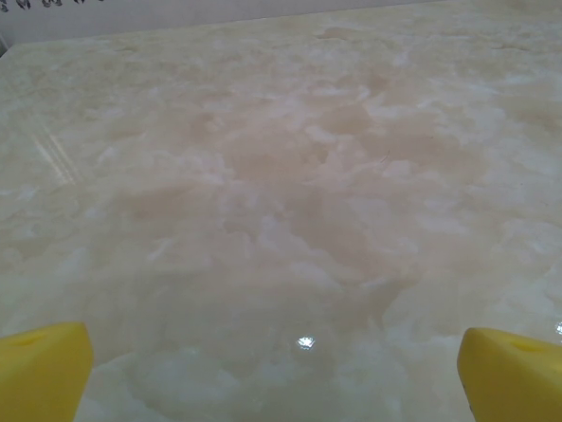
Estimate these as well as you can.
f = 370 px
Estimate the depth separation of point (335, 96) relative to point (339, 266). 10 centimeters.
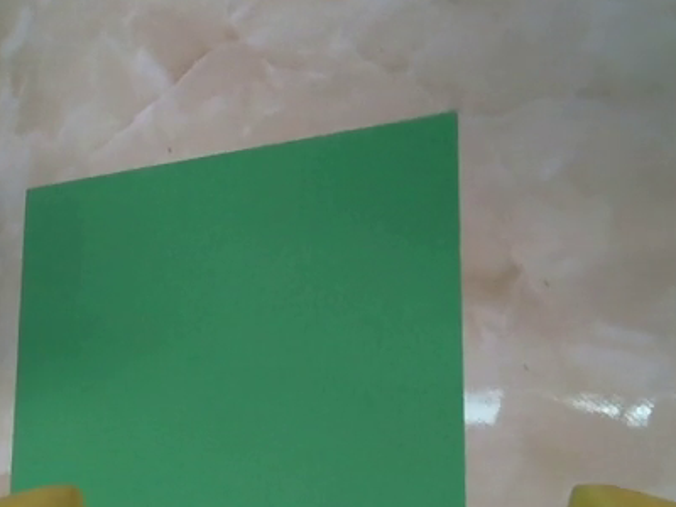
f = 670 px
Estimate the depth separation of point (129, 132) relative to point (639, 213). 9 centimeters.
